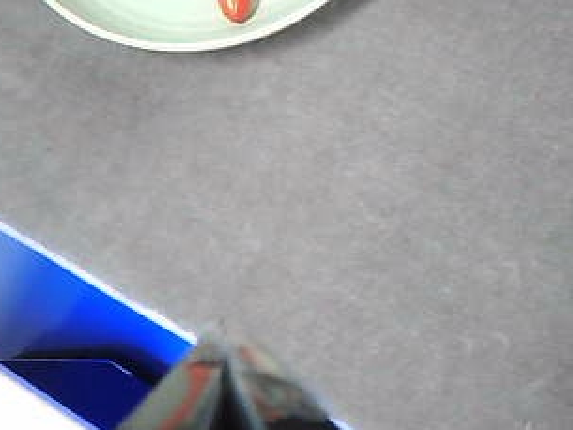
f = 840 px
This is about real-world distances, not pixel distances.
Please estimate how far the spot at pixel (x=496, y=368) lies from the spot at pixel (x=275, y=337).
Roughly 8.7 centimetres.
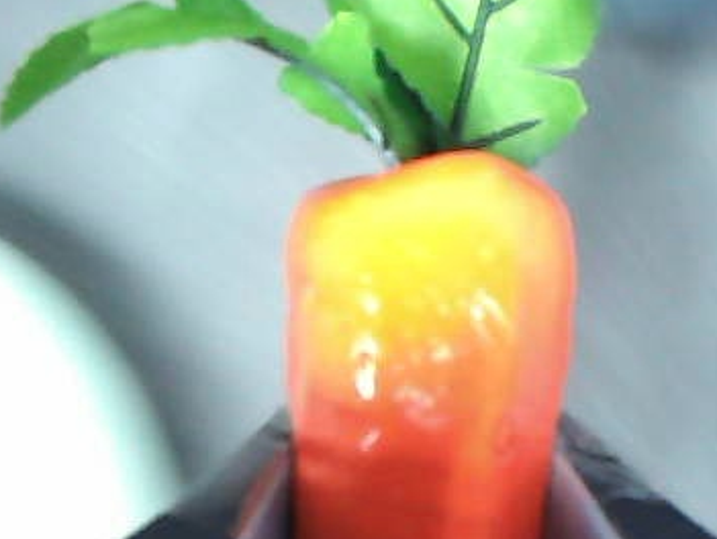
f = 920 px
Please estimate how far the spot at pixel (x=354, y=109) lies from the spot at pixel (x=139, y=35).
Roughly 2.6 centimetres.
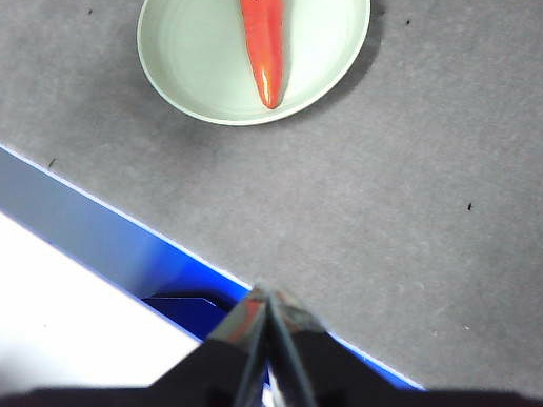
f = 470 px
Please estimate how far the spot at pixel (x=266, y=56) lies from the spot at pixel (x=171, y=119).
Roughly 9.7 centimetres.
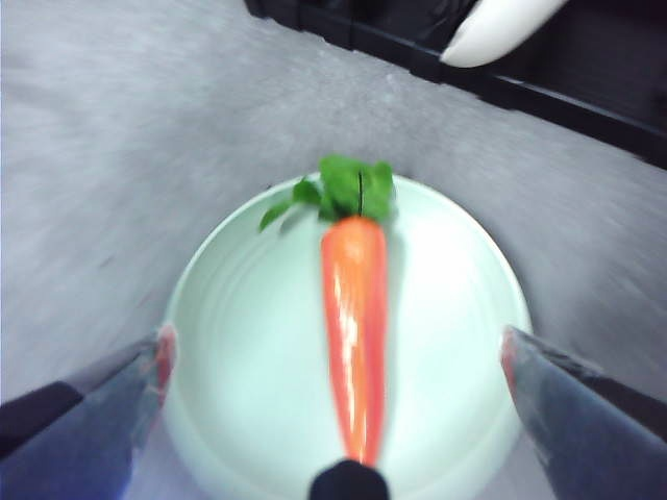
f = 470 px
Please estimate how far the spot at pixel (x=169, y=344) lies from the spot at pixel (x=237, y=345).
Roughly 16.4 centimetres.
